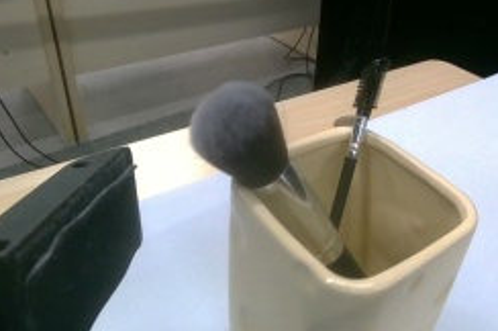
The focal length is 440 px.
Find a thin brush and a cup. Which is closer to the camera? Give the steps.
Thin brush: pixel (374, 72), depth ≈ 21.1 cm
Cup: pixel (323, 325), depth ≈ 14.9 cm
Comparison: 14.9 < 21.1
Closer to the camera: cup
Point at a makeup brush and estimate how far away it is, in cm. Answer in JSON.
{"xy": [235, 129], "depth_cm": 15.5}
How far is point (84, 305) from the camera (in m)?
0.072
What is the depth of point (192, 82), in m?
1.752
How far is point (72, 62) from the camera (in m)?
1.308
